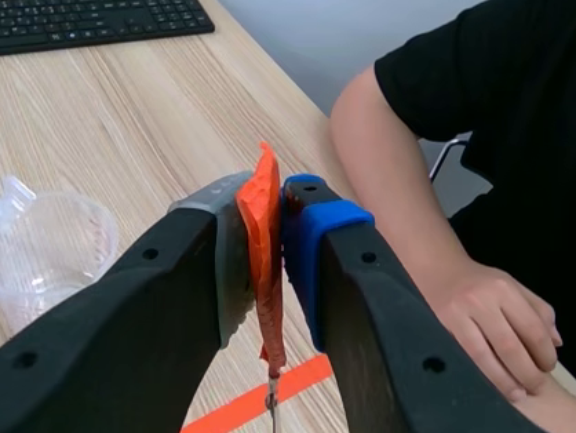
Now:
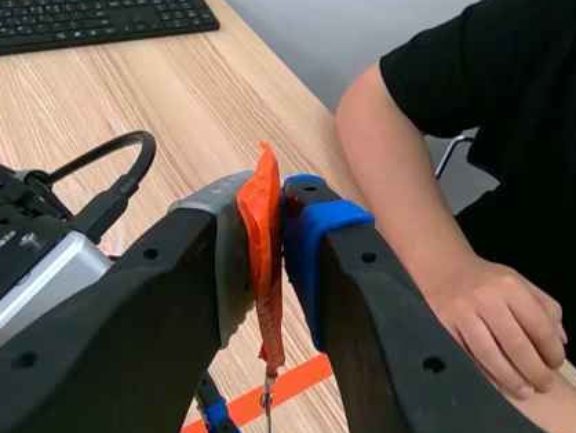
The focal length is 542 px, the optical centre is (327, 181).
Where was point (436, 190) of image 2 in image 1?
[430, 194]
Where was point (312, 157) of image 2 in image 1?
[306, 160]
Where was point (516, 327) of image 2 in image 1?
[508, 330]
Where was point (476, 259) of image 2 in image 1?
[469, 263]
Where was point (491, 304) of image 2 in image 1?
[484, 307]
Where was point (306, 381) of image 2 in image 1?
[301, 383]
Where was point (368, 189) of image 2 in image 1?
[363, 192]
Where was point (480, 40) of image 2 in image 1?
[474, 45]
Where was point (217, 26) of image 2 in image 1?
[212, 29]
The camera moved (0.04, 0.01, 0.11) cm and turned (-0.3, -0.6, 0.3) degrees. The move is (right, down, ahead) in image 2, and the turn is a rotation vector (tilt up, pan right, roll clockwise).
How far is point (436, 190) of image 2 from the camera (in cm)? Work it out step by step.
Same point in image 1: (430, 194)
Lens distortion: small
Corrected for the turn = (430, 194) rotated by (0.3, 0.6, -0.3) degrees = (436, 191)
Parallax in y = 191 - 190 = 1 px, too small to triangulate
Depth ~ 54.4 cm
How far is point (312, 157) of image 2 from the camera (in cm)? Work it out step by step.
Same point in image 1: (306, 160)
Lens distortion: small
Corrected for the turn = (306, 160) rotated by (0.3, 0.6, -0.3) degrees = (312, 157)
Parallax in x = 312 - 312 = 0 px, too small to triangulate
Depth ~ 62.5 cm
